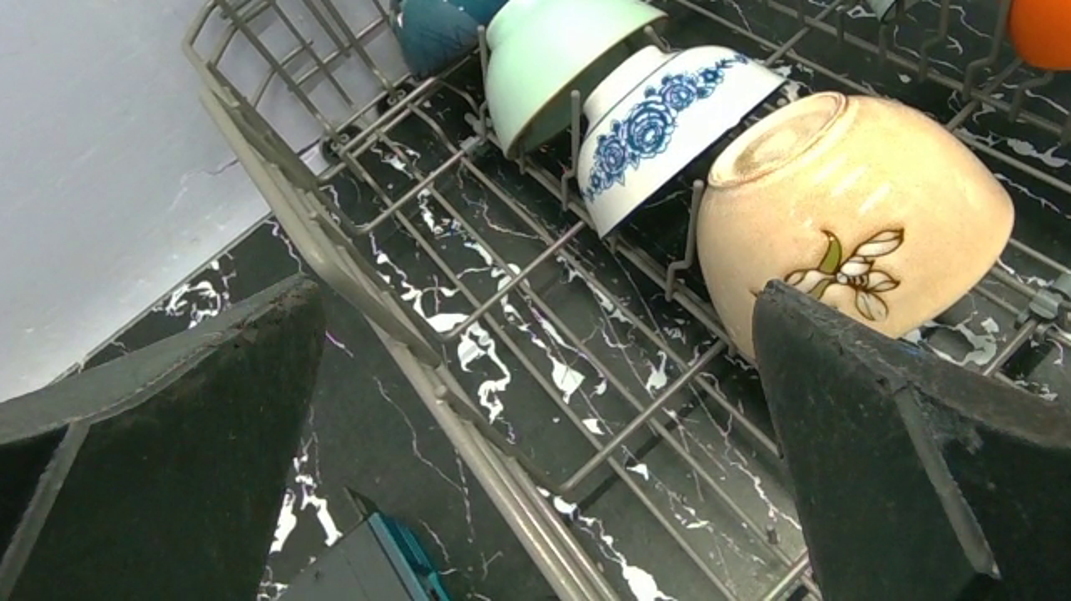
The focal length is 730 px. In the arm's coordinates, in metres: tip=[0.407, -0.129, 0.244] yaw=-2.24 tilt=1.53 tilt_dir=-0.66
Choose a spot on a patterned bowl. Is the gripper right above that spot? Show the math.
Patterned bowl: pixel (672, 99)
Spot straight below the gripper: (682, 540)
Error right in the picture ~ 0.029 m
Error up in the picture ~ 0.149 m
Picture right, in the arm's axes = (cos(yaw), sin(yaw)) = (cos(-2.24), sin(-2.24)) = (-0.620, -0.784)
Picture up, in the arm's axes = (-sin(yaw), cos(yaw)) = (0.784, -0.620)
Move = error right * picture right + error up * picture up = 0.029 * (-0.620, -0.784) + 0.149 * (0.784, -0.620) = (0.099, -0.115) m
Goal = tip + move = (0.407, -0.129) + (0.099, -0.115) = (0.506, -0.244) m
Distance to move = sqrt(0.099**2 + (-0.115)**2) = 0.152 m
Lined up (within 0.02 m)? 0.152 >= 0.02, so no
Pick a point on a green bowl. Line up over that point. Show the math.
Green bowl: pixel (563, 29)
Spot straight below the gripper: (682, 540)
Error right in the picture ~ -0.020 m
Error up in the picture ~ 0.222 m
Picture right, in the arm's axes = (cos(yaw), sin(yaw)) = (cos(-2.24), sin(-2.24)) = (-0.620, -0.784)
Picture up, in the arm's axes = (-sin(yaw), cos(yaw)) = (0.784, -0.620)
Move = error right * picture right + error up * picture up = -0.020 * (-0.620, -0.784) + 0.222 * (0.784, -0.620) = (0.186, -0.122) m
Goal = tip + move = (0.407, -0.129) + (0.186, -0.122) = (0.593, -0.251) m
Distance to move = sqrt(0.186**2 + (-0.122)**2) = 0.222 m
Lined up before the move (within 0.02 m)? 0.222 >= 0.02, so no
